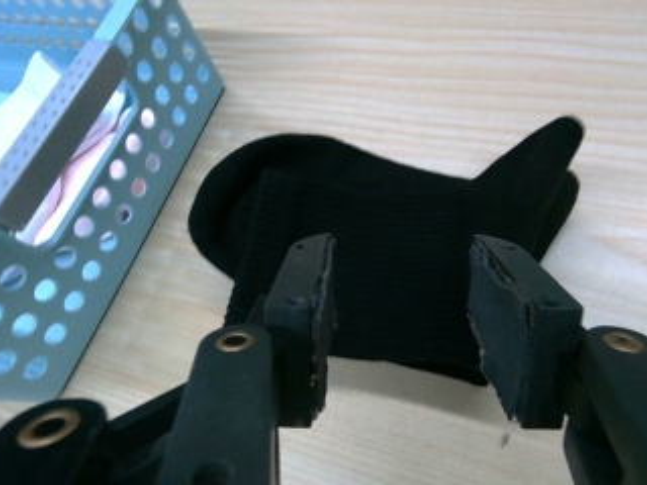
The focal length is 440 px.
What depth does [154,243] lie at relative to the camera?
0.24m

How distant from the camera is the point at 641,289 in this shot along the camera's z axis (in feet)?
0.53

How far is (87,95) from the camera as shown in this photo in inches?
6.79

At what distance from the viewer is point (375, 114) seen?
0.23 meters

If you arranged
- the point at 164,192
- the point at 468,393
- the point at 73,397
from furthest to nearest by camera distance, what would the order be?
the point at 164,192, the point at 73,397, the point at 468,393

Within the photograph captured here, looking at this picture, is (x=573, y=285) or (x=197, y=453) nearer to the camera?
(x=197, y=453)

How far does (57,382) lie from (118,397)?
0.03m

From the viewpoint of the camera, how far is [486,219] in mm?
177

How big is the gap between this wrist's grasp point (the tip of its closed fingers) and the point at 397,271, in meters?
0.07

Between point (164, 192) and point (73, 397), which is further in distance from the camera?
point (164, 192)

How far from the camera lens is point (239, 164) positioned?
207 millimetres

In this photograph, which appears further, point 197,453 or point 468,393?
point 468,393

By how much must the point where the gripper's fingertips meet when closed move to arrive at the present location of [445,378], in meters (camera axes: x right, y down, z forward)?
(0.029, 0.047, 0.057)

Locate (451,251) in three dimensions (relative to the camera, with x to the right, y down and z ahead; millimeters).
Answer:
(53, 4, 178)

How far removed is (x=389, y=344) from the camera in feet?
0.55

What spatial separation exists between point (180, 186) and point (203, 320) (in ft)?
0.26

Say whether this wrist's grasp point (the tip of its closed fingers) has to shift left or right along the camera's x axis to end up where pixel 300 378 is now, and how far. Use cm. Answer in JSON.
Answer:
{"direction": "left", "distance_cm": 2.3}

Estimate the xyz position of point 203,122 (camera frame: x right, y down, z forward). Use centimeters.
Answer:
(-6.8, -6.9, 25.9)

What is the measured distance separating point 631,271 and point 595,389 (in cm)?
13.6

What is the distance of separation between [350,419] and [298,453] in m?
0.02

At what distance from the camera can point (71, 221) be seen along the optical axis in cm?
19.2

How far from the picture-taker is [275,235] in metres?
0.20

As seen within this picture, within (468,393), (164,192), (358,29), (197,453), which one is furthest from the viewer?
(358,29)

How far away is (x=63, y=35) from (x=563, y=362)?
0.33m

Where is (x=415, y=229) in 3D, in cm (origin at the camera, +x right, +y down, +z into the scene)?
(4.0, -0.6, 18.6)

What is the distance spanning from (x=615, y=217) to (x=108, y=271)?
231mm

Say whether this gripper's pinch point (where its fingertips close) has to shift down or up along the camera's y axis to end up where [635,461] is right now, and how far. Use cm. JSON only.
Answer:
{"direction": "down", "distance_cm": 1.9}
